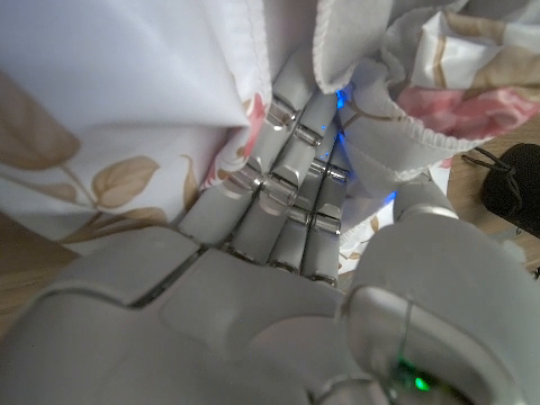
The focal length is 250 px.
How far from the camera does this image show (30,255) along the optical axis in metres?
0.14

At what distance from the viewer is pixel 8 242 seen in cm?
14.0

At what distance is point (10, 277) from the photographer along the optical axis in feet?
0.48

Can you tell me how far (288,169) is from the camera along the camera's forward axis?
10.1 centimetres

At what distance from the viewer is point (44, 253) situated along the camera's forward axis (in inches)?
5.74

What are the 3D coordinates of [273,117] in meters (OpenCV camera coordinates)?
(0.002, -0.030, 0.099)

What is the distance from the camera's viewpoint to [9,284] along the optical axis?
0.15 meters

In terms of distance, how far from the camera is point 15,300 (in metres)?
0.15

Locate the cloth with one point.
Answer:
(410,78)

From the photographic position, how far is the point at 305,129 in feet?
0.34
